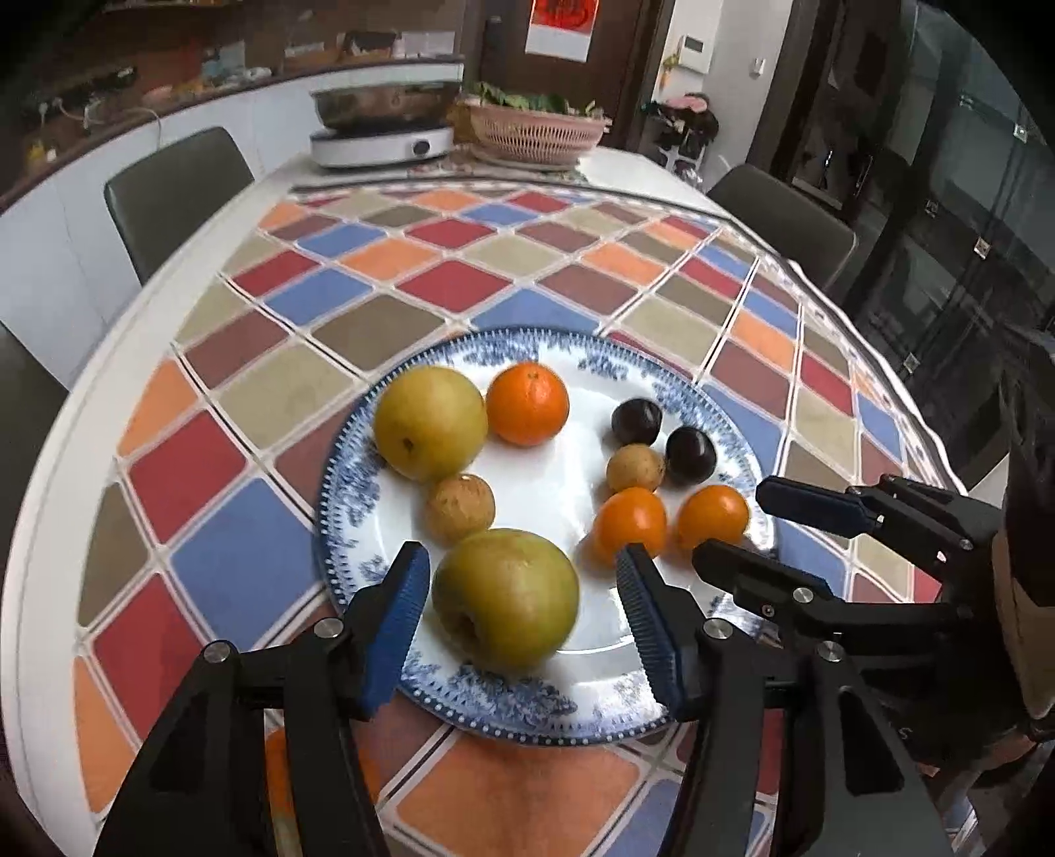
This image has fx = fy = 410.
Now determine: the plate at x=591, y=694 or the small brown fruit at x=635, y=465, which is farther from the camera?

small brown fruit

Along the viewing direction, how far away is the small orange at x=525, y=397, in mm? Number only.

180

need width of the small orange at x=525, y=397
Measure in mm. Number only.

39

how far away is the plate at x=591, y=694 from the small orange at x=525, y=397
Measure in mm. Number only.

126

